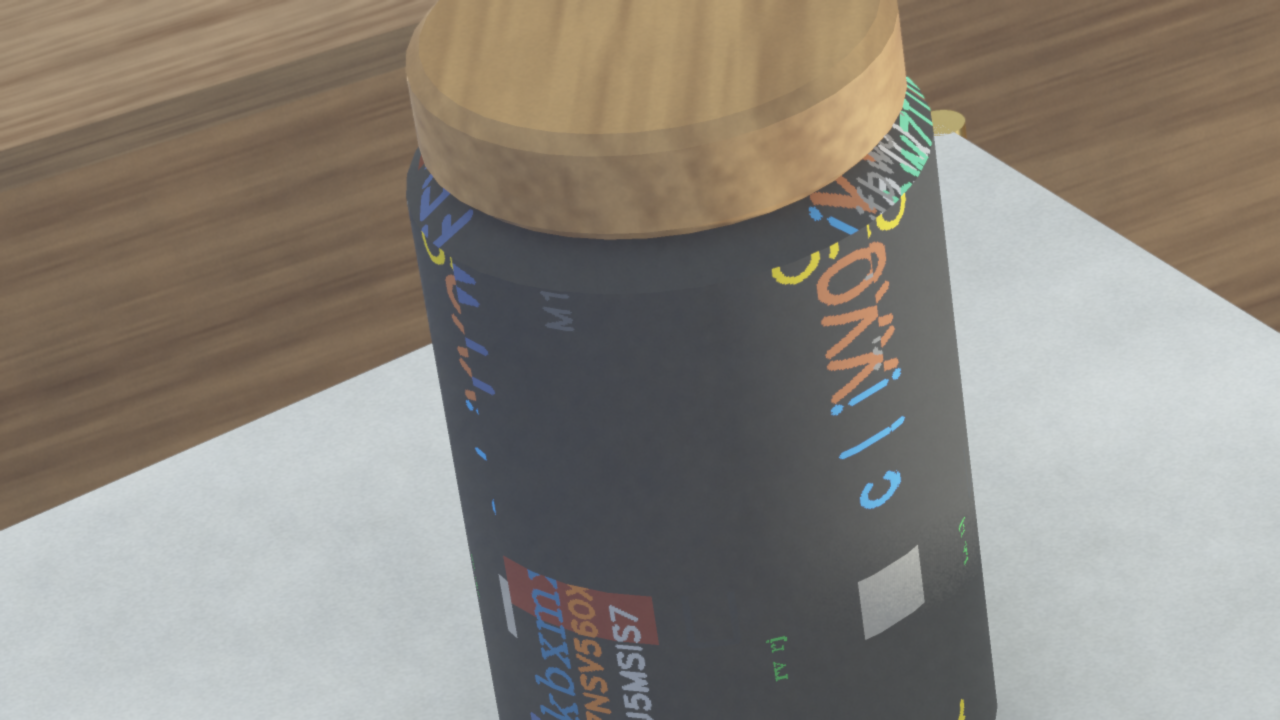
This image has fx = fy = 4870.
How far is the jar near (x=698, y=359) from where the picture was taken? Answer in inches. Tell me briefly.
Close to 23.7 inches.
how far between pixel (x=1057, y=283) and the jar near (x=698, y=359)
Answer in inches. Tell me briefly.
7.1 inches or so.
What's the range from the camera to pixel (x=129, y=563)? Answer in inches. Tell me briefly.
The camera is 29.1 inches from pixel (x=129, y=563).
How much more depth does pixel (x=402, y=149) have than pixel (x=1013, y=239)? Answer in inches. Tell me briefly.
16.4 inches.
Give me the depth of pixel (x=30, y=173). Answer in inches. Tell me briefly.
Estimated at 46.1 inches.
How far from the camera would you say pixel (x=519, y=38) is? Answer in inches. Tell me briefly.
That's 24.2 inches.
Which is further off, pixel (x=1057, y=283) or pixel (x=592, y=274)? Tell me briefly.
It would be pixel (x=1057, y=283).
